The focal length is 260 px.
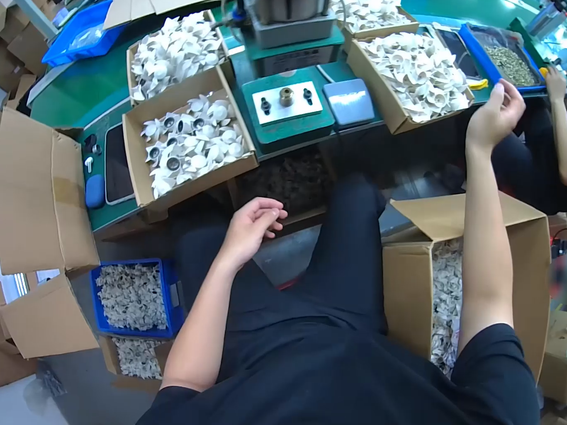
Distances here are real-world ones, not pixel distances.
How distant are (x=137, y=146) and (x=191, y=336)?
34.0 centimetres

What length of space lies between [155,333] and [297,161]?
103.0cm

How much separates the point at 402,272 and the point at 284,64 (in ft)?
1.405

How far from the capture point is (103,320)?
0.993m

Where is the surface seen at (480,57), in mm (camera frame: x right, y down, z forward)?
(511, -427, 430)

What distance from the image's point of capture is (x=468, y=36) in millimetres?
435

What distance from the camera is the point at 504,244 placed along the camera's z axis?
0.941 ft

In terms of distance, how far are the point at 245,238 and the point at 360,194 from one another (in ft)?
1.142

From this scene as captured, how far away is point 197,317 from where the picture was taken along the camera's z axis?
372mm

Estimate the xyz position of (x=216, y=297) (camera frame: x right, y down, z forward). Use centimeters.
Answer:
(-11.0, 13.6, 38.6)

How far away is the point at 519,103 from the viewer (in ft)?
0.789

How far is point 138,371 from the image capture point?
3.027ft

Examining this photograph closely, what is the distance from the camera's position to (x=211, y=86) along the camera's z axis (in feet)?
1.375

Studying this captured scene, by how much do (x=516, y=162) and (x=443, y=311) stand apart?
0.585 meters

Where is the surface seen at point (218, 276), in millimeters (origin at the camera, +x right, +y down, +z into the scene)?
(-104, 101, 390)

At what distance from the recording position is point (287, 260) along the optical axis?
109.3 cm

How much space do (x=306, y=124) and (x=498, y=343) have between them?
426 millimetres

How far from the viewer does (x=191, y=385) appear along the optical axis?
1.037ft
